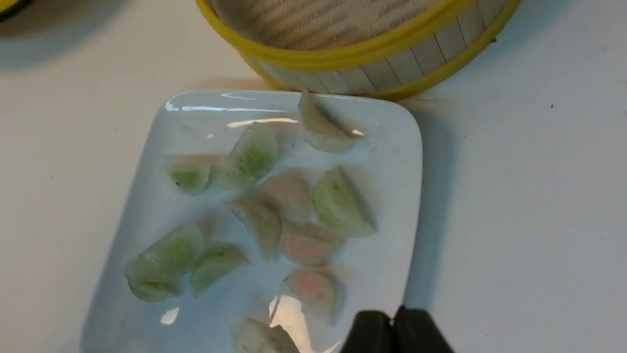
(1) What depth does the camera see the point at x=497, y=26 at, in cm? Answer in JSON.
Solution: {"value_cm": 44.9}
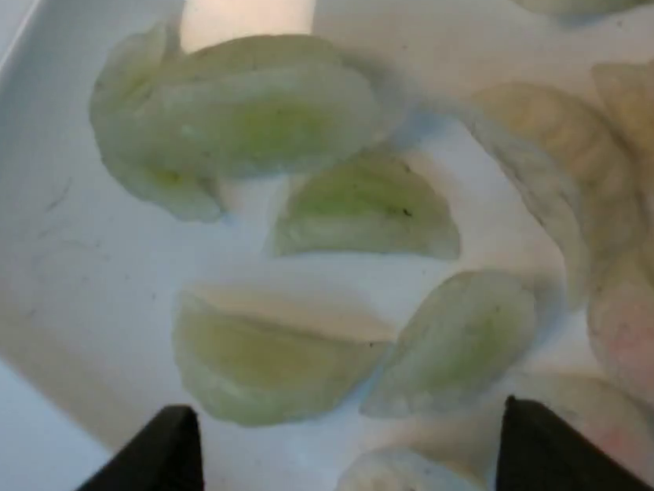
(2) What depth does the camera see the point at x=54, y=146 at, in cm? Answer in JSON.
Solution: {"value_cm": 18.6}
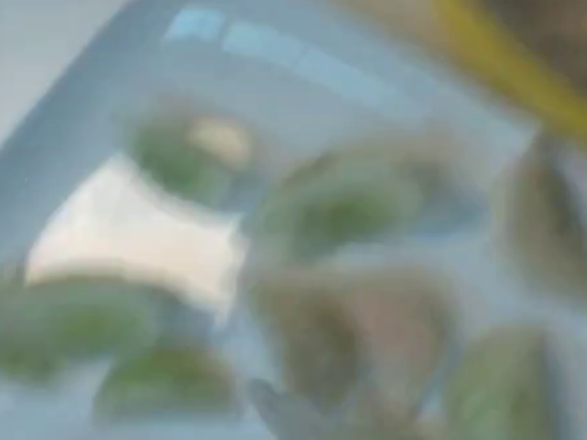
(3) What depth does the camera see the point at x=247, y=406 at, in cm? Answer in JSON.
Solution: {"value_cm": 36.2}
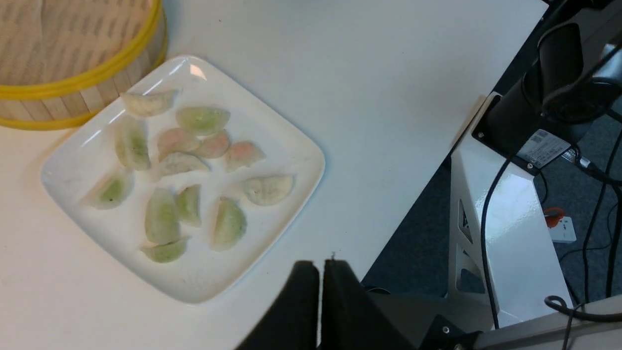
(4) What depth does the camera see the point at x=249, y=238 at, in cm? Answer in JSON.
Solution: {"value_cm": 47.5}
